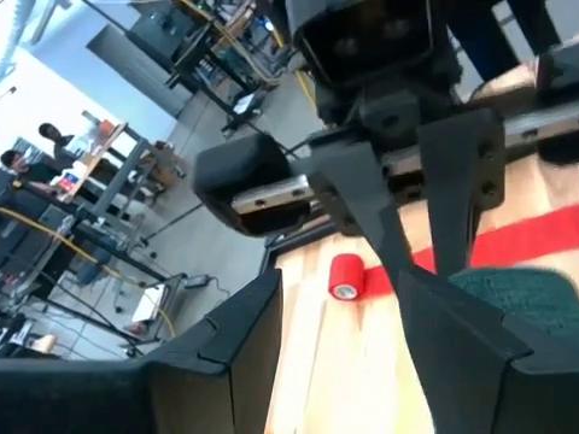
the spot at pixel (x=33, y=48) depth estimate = 4.51 metres
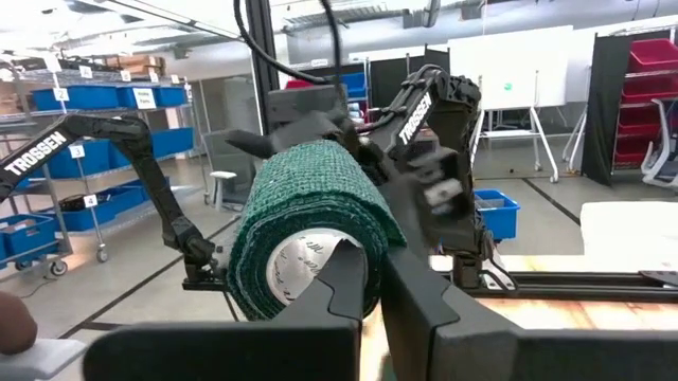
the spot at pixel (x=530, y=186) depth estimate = 3.91 metres
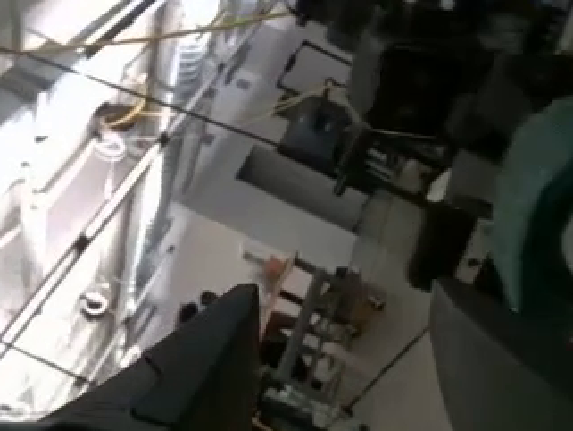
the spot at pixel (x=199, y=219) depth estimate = 5.05 metres
